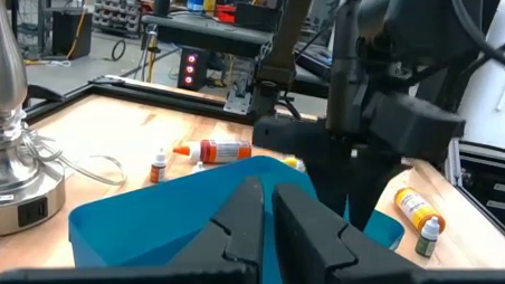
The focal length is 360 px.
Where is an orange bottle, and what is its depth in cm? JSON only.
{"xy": [215, 152], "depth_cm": 59.7}
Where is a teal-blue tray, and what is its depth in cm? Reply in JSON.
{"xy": [132, 227], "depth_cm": 33.4}
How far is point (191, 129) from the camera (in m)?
0.76
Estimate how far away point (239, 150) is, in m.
0.61
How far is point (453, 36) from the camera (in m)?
0.23
